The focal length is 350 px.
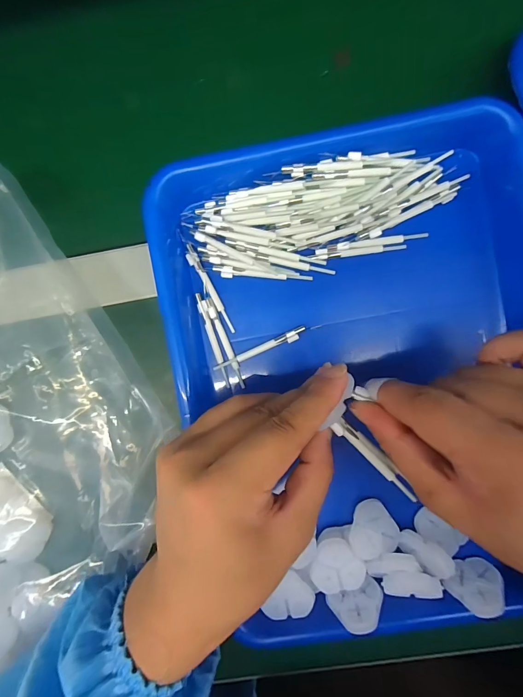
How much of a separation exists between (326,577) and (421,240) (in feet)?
0.802

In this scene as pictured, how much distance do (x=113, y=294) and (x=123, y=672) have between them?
216mm

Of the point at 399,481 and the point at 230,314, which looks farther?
the point at 230,314

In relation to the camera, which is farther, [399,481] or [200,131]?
[200,131]

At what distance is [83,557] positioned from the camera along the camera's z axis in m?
0.260

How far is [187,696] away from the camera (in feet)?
0.633

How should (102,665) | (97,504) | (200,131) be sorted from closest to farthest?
(102,665) < (97,504) < (200,131)

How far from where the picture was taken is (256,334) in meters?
0.260

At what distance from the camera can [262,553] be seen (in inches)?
6.44

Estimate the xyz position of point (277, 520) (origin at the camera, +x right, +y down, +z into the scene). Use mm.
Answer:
(8, 85, 173)

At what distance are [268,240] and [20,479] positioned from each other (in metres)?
0.261

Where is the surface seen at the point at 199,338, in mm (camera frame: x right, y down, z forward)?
(-45, -8, 257)

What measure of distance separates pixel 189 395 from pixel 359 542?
151 mm

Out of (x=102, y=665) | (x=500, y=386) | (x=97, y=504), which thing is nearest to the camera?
(x=500, y=386)

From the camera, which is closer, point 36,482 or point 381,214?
point 381,214

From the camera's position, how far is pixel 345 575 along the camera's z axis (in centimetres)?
24.2

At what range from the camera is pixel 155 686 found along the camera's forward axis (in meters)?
0.179

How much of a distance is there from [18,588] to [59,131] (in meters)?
0.941

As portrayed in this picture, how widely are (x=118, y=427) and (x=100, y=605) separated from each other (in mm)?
109

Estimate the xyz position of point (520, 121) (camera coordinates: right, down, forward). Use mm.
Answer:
(160, -141, 217)

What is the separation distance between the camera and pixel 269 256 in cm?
24.6

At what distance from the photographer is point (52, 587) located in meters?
0.249

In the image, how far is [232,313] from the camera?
0.256m
